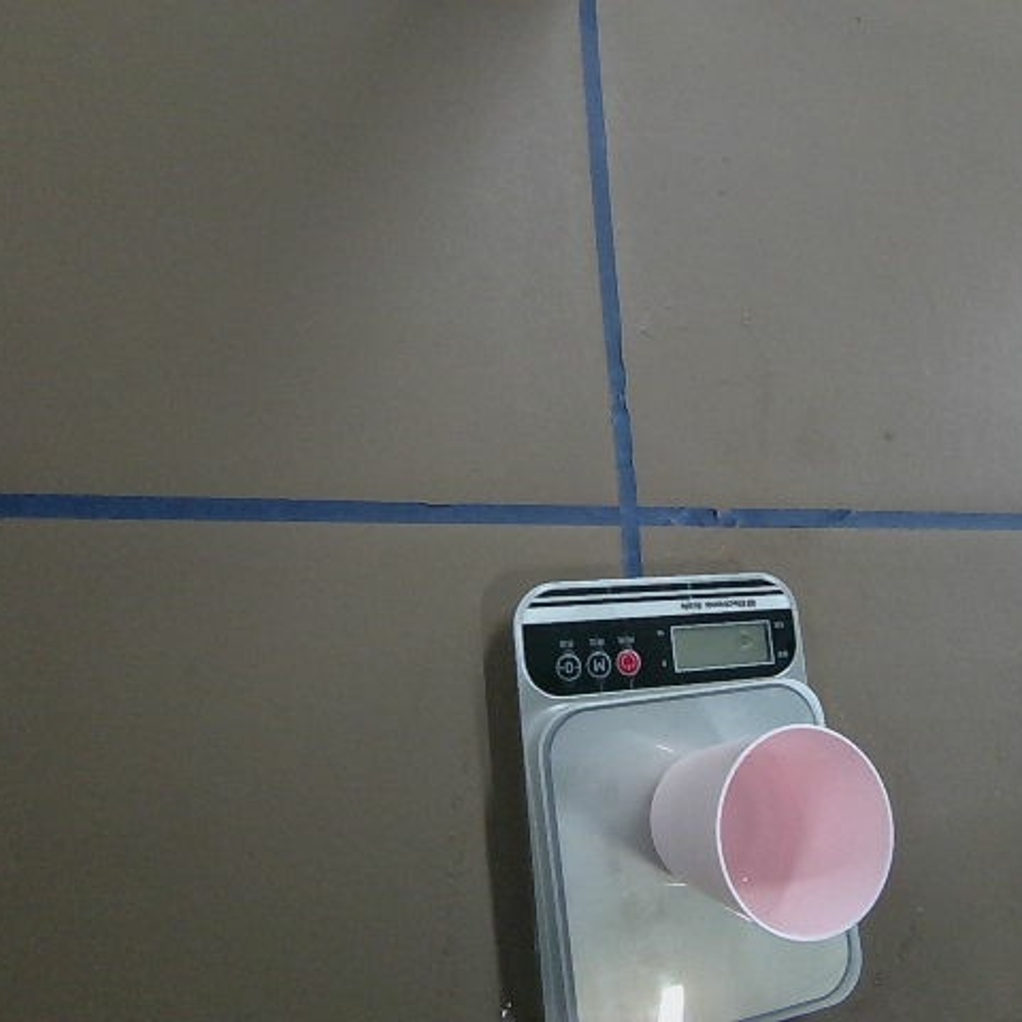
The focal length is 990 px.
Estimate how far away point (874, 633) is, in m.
0.541
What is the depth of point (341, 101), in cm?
48.2
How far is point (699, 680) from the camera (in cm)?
47.3
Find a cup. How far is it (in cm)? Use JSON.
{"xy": [771, 820], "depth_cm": 43.0}
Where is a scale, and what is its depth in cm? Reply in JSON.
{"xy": [644, 671], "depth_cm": 46.2}
